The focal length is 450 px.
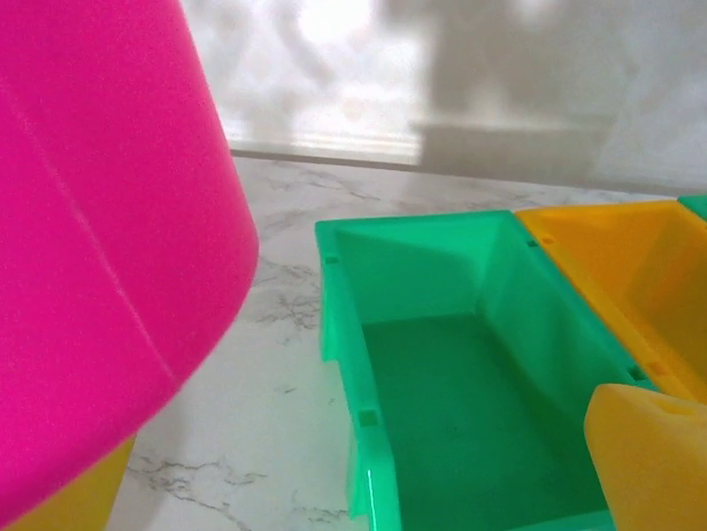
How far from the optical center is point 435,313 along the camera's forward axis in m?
0.305

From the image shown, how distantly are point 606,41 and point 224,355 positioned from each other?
406mm

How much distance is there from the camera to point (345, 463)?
22.8cm

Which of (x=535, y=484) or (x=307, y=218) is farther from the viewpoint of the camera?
(x=307, y=218)

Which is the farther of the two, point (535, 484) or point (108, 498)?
point (535, 484)

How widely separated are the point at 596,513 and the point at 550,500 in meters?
0.050

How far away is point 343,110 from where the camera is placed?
45.1 centimetres

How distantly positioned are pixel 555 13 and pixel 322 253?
315 mm

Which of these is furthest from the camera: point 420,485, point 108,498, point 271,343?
point 271,343

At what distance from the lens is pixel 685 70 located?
39.7 cm

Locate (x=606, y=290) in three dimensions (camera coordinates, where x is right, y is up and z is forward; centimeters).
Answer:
(18.5, -1.8, 32.5)

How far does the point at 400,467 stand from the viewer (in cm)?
22.6

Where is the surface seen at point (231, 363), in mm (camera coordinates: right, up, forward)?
(-73, -59, 271)

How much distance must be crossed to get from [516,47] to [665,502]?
1.347 feet

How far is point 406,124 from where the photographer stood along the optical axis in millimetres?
454

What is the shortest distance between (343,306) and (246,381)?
0.095 m

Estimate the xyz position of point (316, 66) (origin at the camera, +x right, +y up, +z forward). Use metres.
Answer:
(-0.035, 0.189, 0.424)

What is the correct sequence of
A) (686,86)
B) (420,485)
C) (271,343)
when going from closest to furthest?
1. (420,485)
2. (271,343)
3. (686,86)

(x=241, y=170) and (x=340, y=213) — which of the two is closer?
(x=340, y=213)

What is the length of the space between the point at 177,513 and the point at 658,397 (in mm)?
204

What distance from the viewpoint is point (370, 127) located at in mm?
459

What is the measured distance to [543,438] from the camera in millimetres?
240

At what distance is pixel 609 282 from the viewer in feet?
1.051
